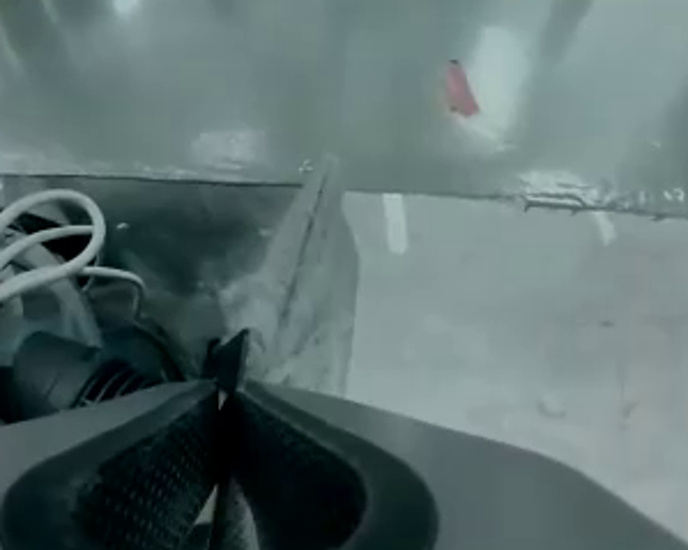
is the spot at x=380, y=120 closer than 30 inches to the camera Yes
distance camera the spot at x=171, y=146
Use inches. 11.2
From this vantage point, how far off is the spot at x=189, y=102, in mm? 312
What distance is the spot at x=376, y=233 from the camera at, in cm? 26.5
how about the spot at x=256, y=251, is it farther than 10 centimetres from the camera Yes
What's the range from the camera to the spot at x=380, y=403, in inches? 8.7
